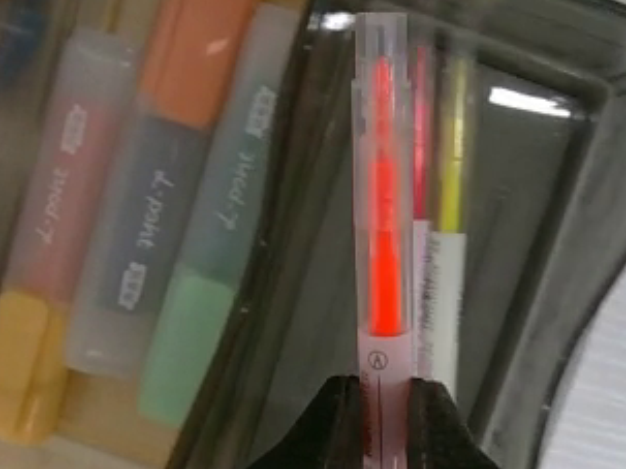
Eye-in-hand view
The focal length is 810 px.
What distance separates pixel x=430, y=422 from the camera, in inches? Approx. 5 in
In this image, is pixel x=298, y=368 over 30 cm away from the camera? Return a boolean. False
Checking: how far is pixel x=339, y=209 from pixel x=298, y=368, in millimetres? Approx. 48 mm
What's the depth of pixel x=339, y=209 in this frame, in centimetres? Approx. 23 cm
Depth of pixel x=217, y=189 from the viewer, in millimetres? Approx. 221 mm
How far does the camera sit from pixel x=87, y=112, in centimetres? Approx. 23 cm
